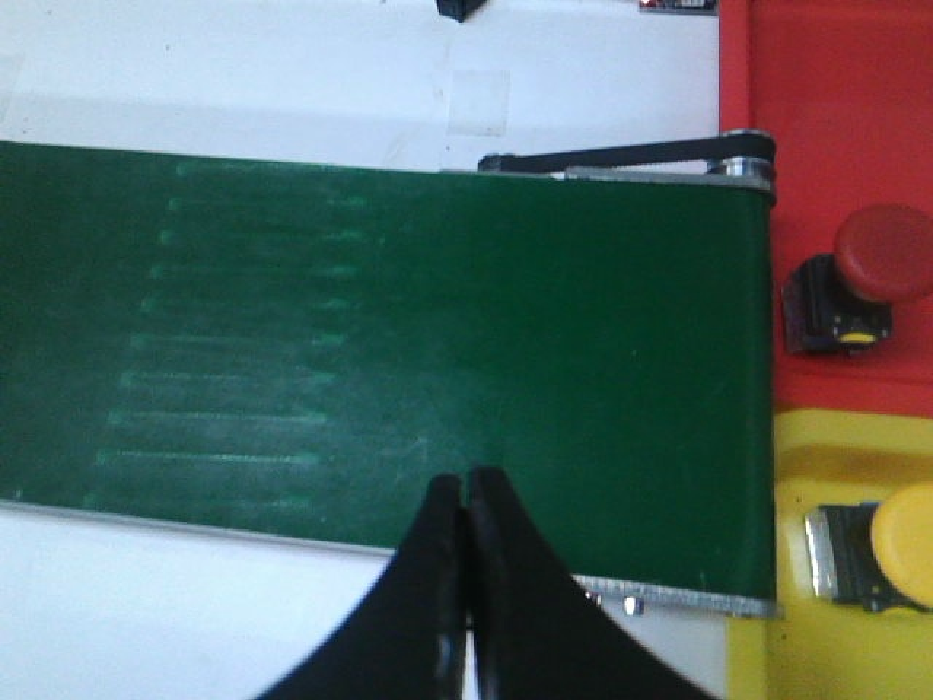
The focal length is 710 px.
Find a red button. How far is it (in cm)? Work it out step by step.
Position in the image: (885, 239)
Edges: (884, 204), (884, 301)
Size in the image = 301 - 204 = 97 px
True size ≈ 3.3 cm
Distance from the camera = focal length * true size / size in the image = 710 * 3.3 / 97 = 24.2 cm
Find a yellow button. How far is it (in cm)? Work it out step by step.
Position in the image: (901, 524)
Edges: (901, 490), (901, 591)
Size in the image = 591 - 490 = 101 px
True size ≈ 2.9 cm
Distance from the camera = focal length * true size / size in the image = 710 * 2.9 / 101 = 20.4 cm
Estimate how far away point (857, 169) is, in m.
0.335
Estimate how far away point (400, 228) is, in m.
0.269
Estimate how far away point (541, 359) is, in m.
0.248
